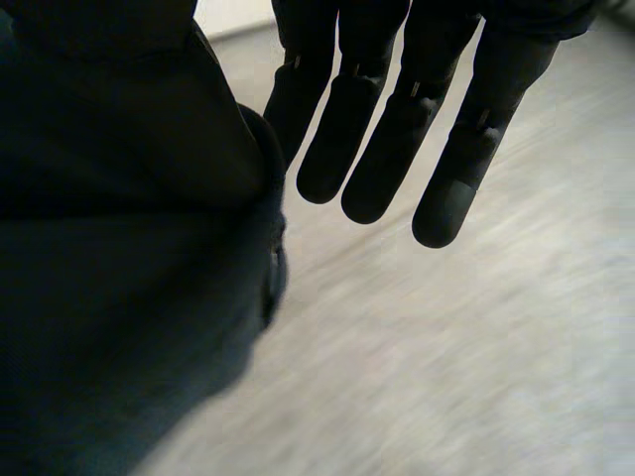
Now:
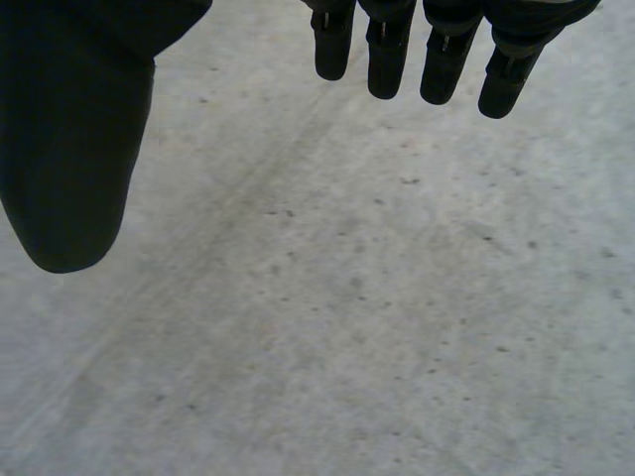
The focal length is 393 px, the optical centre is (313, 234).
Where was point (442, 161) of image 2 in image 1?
[409, 379]
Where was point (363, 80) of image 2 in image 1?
[359, 267]
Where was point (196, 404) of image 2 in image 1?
out of view
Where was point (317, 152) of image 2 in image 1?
[287, 327]
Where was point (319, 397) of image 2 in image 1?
out of view
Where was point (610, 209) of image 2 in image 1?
out of view
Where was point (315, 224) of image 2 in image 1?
[253, 406]
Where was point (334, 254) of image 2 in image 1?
[260, 449]
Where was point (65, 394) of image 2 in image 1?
out of view
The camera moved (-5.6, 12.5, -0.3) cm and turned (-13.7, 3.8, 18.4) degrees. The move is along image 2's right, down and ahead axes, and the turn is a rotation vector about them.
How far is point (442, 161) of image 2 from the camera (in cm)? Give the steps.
Match in image 1: (409, 379)
Lens distortion: small
With the camera's turn undone = (409, 379) rotated by (13.7, -3.8, -18.4) degrees = (402, 249)
Parallax in y = 249 - 161 = 88 px
Pixels from centre = 249 - 234 = 15 px
Depth = (focal length · move down - pixels from centre · move ahead) / parallax = (393 · 12.5 - 15 · (-0.3)) / 88 = (4912.5 - (-4.5)) / 88 = 4917 / 88 = 55.9 cm
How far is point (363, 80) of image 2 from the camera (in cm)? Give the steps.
Match in image 1: (359, 267)
Lens distortion: small
With the camera's turn undone = (359, 267) rotated by (13.7, -3.8, -18.4) degrees = (326, 162)
Parallax in y = 162 - 80 = 82 px
Pixels from centre = 162 - 234 = -72 px
Depth = (focal length · move down - pixels from centre · move ahead) / parallax = (393 · 12.5 - (-72) · (-0.3)) / 82 = (4912.5 - 21.6) / 82 = 4890.9 / 82 = 59.6 cm
